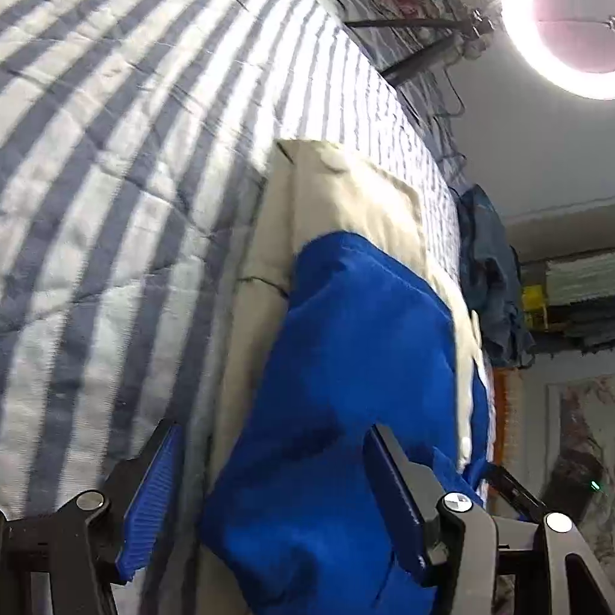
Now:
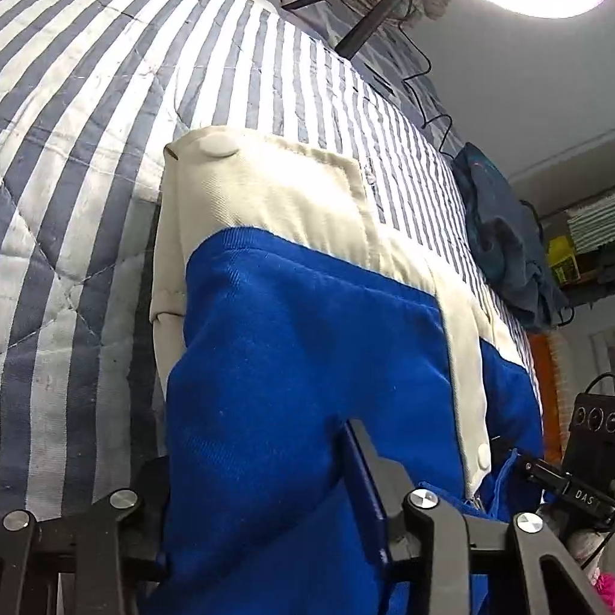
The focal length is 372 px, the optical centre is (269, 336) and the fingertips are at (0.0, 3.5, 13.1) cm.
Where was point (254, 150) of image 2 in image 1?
[358, 170]
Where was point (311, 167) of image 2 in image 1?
[390, 190]
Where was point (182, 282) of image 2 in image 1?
[288, 259]
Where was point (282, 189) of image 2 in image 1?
[376, 206]
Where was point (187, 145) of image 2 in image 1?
[307, 151]
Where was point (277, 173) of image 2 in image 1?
[374, 191]
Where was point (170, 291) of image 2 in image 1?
[268, 262]
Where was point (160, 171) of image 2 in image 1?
[265, 158]
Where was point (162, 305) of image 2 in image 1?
[257, 272]
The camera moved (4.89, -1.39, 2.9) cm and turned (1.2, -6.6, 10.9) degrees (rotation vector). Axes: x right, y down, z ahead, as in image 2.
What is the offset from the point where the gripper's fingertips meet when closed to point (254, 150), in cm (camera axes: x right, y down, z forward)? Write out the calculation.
Match in image 1: (358, 170)
Lens distortion: significant, but it mostly cancels in the depth
Corrected for the turn = (358, 170) rotated by (-1.2, 6.6, -10.9) degrees = (370, 156)
Shift in x = 370 - 254 = 116 px
Pixels from centre = 370 - 269 = 101 px
Depth = (focal length · move right - pixels from centre · move ahead) / shift = (372 · 4.89 - 101 · 2.9) / 116 = (1819.08 - 292.9) / 116 = 1526.18 / 116 = 13.2 cm
Right of the camera ≈ -0.6 cm
Down from the camera ≈ -7.2 cm
From the fingertips = (right, down, depth) - fingertips = (-0.6, -7.2, 13.2) - (0.0, 3.5, 13.1) = (-0.6, -10.7, 0.1) cm
Is that point where the fingertips would close? no
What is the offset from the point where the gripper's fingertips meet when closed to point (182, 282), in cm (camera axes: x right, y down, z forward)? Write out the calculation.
Match in image 1: (288, 259)
Lens distortion: small
Corrected for the turn = (288, 259) rotated by (-1.2, 6.6, -10.9) degrees = (317, 260)
Shift in x = 317 - 182 = 135 px
Pixels from centre = 317 - 269 = 48 px
Depth = (focal length · move right - pixels from centre · move ahead) / shift = (372 · 4.89 - 48 · 2.9) / 135 = (1819.08 - 139.2) / 135 = 1679.88 / 135 = 12.4 cm
Right of the camera = (x - centre x) · depth / focal length = (182 - 269) · 12.4 / 372 = -2.9 cm
Down from the camera = (y - centre y) · depth / focal length = (282 - 336) · 12.4 / 372 = -1.8 cm
From the fingertips = (right, down, depth) - fingertips = (-2.9, -1.8, 12.4) - (0.0, 3.5, 13.1) = (-2.9, -5.3, -0.7) cm
Is that point where the fingertips would close? no
